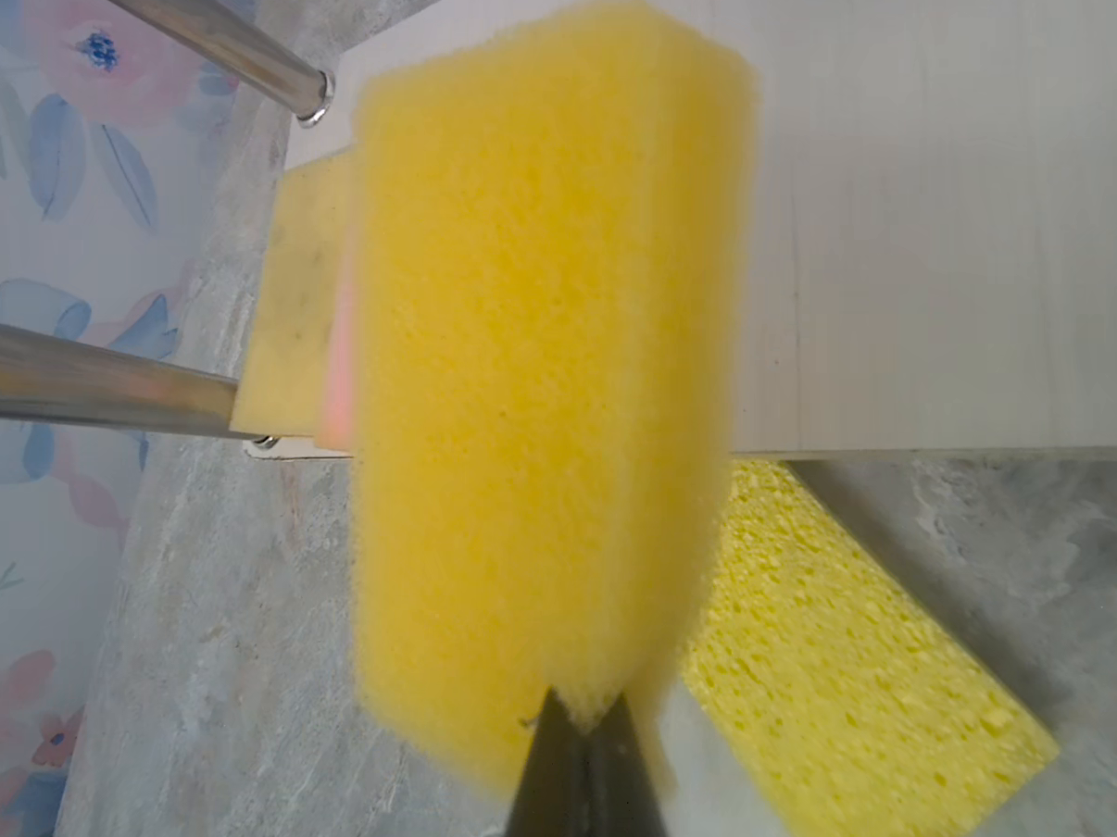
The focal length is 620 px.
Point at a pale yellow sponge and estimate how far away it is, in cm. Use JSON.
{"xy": [875, 730], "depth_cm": 18.4}
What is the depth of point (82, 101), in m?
0.49
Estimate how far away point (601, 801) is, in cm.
6.9
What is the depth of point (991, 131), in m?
0.15
